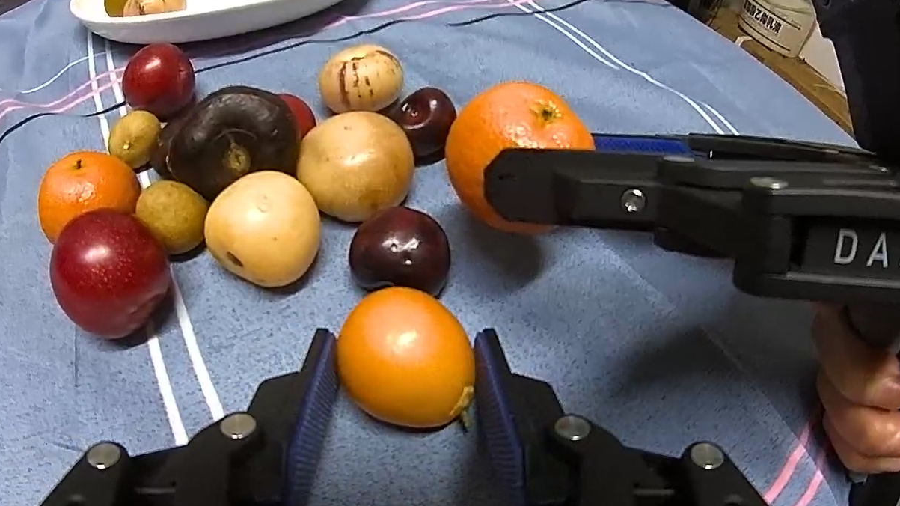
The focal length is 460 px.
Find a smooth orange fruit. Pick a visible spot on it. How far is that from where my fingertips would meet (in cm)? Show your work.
Where the fingertips would meet: at (402, 342), depth ≈ 13.1 cm
Smooth orange fruit: at (404, 355), depth ≈ 10.9 cm
Ahead = object depth - fingertip depth = 10.9 - 13.1 = -2.2 cm
Right of the fingertips ≈ 0.0 cm
Down from the fingertips ≈ -0.2 cm
Total distance = sqrt(ahead^2 + right^2 + down^2) = sqrt((-2.2)^2 + 0.0^2 + (-0.2)^2) = 2.2 cm
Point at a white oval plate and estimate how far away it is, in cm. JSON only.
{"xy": [224, 18], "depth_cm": 23.5}
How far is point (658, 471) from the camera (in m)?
0.065
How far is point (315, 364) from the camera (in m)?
0.102
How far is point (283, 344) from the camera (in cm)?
13.8
